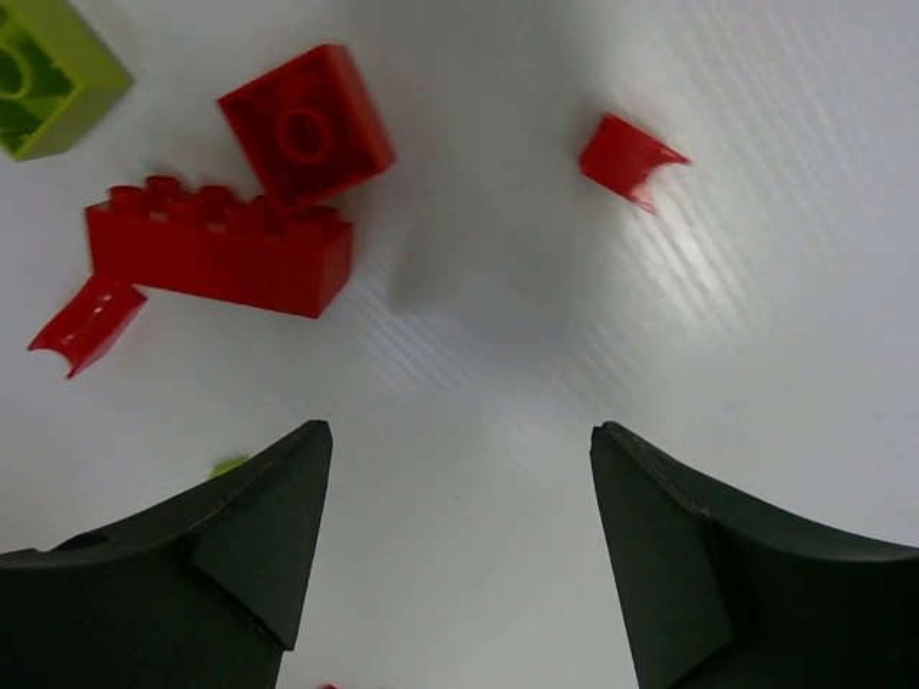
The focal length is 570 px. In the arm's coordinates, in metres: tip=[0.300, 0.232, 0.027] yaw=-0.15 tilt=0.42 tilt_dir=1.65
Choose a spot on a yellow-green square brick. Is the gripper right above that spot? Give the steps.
Yellow-green square brick: at (62, 79)
Spot straight below the gripper: (473, 359)
Error right in the picture ≈ -0.111 m
Error up in the picture ≈ 0.084 m
Picture right, in the arm's axes = (cos(yaw), sin(yaw)) = (cos(-0.15), sin(-0.15)) = (0.989, -0.149)
Picture up, in the arm's axes = (-sin(yaw), cos(yaw)) = (0.149, 0.989)
Move = error right × picture right + error up × picture up = -0.111 × (0.989, -0.149) + 0.084 × (0.149, 0.989) = (-0.097, 0.100) m
New position = tip + move = (0.300, 0.232) + (-0.097, 0.100) = (0.203, 0.332) m
Length of the move = √((-0.097)² + 0.100²) = 0.139 m
Lined up (within 0.02 m)? 0.139 ≥ 0.02, so no
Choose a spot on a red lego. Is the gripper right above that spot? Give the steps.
Red lego: at (308, 125)
Spot straight below the gripper: (473, 359)
Error right in the picture ≈ -0.041 m
Error up in the picture ≈ 0.074 m
Picture right, in the arm's axes = (cos(yaw), sin(yaw)) = (cos(-0.15), sin(-0.15)) = (0.989, -0.149)
Picture up, in the arm's axes = (-sin(yaw), cos(yaw)) = (0.149, 0.989)
Move = error right × picture right + error up × picture up = -0.041 × (0.989, -0.149) + 0.074 × (0.149, 0.989) = (-0.030, 0.079) m
New position = tip + move = (0.300, 0.232) + (-0.030, 0.079) = (0.270, 0.311) m
Length of the move = √((-0.030)² + 0.079²) = 0.085 m
Lined up (within 0.02 m)? 0.085 ≥ 0.02, so no
